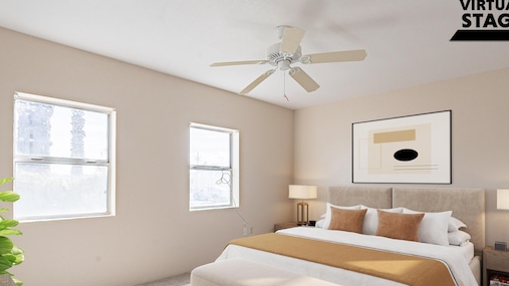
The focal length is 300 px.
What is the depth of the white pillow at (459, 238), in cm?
334.6
